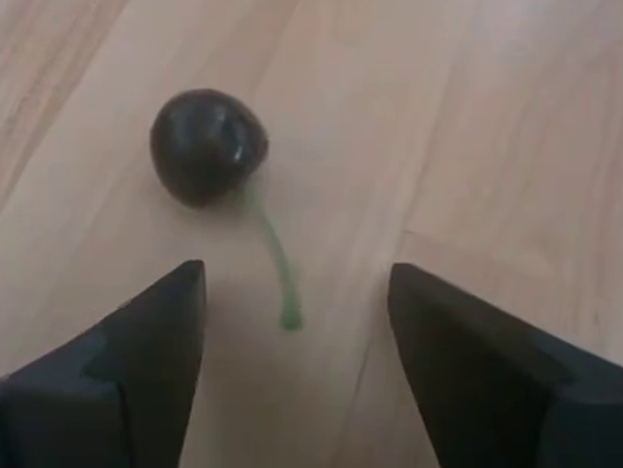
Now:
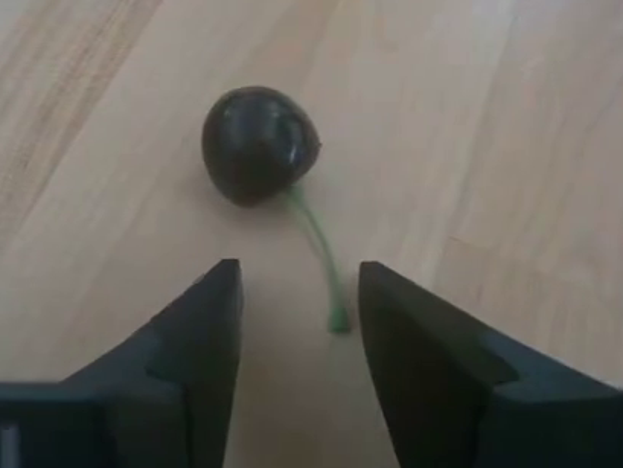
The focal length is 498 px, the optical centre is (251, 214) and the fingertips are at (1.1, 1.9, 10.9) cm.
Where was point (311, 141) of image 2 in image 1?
[258, 141]
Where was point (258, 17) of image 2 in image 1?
[214, 22]
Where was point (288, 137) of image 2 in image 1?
[234, 139]
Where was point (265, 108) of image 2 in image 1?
[211, 111]
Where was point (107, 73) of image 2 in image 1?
[69, 83]
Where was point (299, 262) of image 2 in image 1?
[254, 260]
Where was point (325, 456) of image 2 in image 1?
[278, 450]
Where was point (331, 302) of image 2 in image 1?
[283, 299]
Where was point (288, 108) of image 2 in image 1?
[235, 110]
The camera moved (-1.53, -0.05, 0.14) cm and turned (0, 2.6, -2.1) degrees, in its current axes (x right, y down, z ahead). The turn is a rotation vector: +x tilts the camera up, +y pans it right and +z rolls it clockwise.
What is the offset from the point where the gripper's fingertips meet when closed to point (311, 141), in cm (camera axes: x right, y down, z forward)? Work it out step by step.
Same point in image 1: (258, 141)
Lens distortion: small
Corrected for the turn = (258, 141) rotated by (0, -2.6, 2.1) degrees = (238, 141)
Disparity in x = 238 − 311 = -73 px
Pixels from centre = 238 − 251 = -13 px
Depth = (focal length × move right − pixels from centre × move ahead) ÷ disparity = (498 × (-1.53) − (-13) × 0.14) ÷ (-73) = (-761.94 − (-1.82)) ÷ (-73) = -760.12 ÷ (-73) = 10.4 cm
Right of the camera = (x − centre x) × depth ÷ focal length = (311 − 251) × 10.4 ÷ 498 = 1.3 cm
Down from the camera = (y − centre y) × depth ÷ focal length = (141 − 214) × 10.4 ÷ 498 = -1.5 cm
Offset = (right, down, depth) − fingertips = (1.3, -1.5, 10.4) − (1.1, 1.9, 10.9) = (0.2, -3.4, -0.5) cm
Between the fingers? no
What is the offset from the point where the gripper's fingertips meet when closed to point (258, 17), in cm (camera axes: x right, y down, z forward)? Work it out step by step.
Same point in image 1: (214, 22)
Lens distortion: small
Corrected for the turn = (214, 22) rotated by (0, -2.6, 2.1) degrees = (198, 20)
Disparity in x = 198 − 258 = -60 px
Pixels from centre = 198 − 251 = -53 px
Depth = (focal length × move right − pixels from centre × move ahead) ÷ disparity = (498 × (-1.53) − (-53) × 0.14) ÷ (-60) = (-761.94 − (-7.42)) ÷ (-60) = -754.52 ÷ (-60) = 12.6 cm
Right of the camera = (x − centre x) × depth ÷ focal length = (258 − 251) × 12.6 ÷ 498 = 0.2 cm
Down from the camera = (y − centre y) × depth ÷ focal length = (17 − 214) × 12.6 ÷ 498 = -5.0 cm
Offset = (right, down, depth) − fingertips = (0.2, -5.0, 12.6) − (1.1, 1.9, 10.9) = (-0.9, -6.9, 1.7) cm
Between the fingers? no
